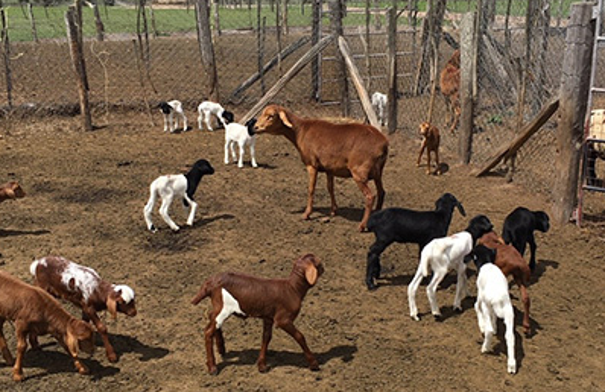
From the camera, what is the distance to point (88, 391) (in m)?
5.10

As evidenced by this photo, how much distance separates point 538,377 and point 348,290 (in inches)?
90.8

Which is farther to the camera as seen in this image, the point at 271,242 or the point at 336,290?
the point at 271,242

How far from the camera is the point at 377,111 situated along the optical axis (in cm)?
1530

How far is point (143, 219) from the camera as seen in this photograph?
29.9ft

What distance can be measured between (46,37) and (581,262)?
34.8m

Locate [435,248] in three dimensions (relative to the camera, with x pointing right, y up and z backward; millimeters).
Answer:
(1327, -523, -6183)

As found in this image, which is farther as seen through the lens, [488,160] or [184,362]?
[488,160]

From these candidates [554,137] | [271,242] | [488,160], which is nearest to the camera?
[271,242]

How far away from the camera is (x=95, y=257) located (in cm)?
776

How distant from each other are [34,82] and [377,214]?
1581 cm

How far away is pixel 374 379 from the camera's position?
204 inches

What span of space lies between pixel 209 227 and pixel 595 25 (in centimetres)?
592

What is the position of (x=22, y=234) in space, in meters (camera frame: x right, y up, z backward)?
(-3.85, -0.53, -8.52)

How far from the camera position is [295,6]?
7081cm

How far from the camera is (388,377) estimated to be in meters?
5.20

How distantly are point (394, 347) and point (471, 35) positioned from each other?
24.0 ft

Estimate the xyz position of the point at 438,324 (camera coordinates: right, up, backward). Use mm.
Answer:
(1350, -1275, -6143)

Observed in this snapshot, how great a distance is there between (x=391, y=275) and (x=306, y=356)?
230cm

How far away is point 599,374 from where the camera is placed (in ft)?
17.2

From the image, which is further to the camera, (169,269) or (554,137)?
(554,137)

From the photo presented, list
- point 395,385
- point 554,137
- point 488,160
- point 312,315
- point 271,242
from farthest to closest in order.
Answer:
point 554,137
point 488,160
point 271,242
point 312,315
point 395,385

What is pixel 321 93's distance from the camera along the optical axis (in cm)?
1763
